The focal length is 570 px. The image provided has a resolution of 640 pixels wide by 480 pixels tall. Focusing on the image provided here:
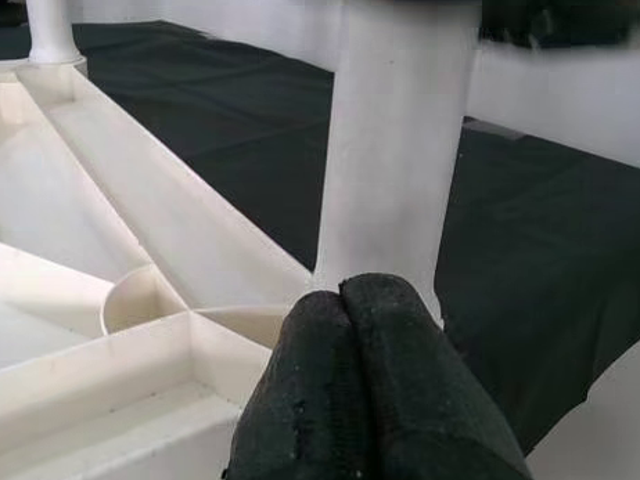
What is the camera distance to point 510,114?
1.981ft

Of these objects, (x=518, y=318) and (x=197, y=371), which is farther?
(x=518, y=318)

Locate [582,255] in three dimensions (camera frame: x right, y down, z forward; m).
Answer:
(0.178, 0.010, 0.384)

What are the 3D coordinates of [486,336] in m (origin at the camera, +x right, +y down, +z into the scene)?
(0.089, 0.051, 0.302)

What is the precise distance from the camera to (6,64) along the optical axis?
1.692ft

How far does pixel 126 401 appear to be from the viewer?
172mm

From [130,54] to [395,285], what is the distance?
0.804 metres

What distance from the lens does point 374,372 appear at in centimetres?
6.8

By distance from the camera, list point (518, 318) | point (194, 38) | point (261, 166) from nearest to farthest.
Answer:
point (518, 318) < point (261, 166) < point (194, 38)

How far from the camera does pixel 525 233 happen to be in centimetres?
40.1

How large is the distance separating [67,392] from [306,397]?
12.6 cm

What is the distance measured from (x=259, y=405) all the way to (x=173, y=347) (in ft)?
0.395

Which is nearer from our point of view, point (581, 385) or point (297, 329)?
point (297, 329)

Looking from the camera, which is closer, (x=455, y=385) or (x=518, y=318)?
(x=455, y=385)

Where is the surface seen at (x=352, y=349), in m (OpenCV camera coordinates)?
(0.004, 0.014, 0.073)

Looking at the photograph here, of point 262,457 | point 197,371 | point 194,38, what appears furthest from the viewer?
point 194,38

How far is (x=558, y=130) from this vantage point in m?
0.576

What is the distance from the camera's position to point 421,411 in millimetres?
62

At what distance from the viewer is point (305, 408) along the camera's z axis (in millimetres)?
63

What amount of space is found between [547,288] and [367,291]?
0.297 metres

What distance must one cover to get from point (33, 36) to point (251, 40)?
1.240 ft

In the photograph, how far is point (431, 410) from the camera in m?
0.062

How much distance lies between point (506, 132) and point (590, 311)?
268mm
